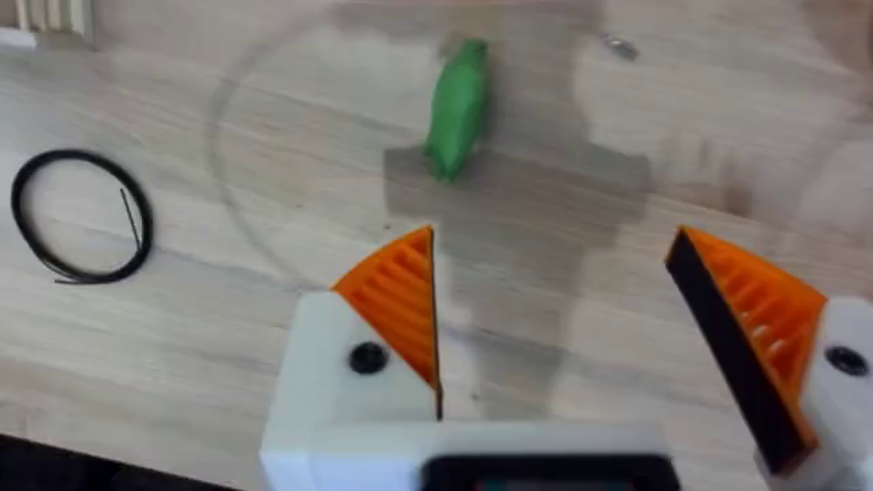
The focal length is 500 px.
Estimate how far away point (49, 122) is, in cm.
36.7
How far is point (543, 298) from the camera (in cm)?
38.0
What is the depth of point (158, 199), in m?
0.376
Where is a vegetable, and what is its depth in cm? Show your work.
Pixel: (457, 101)
Opposite edges: (448, 180), (470, 38)
Size in pixels = √((470 − 448)² + (180 − 38)²) = 144 px
Physical size ≈ 9.7 cm
Distance from the camera = focal length × physical size ÷ size in pixels = 500 × 9.7 ÷ 144 = 33.7 cm
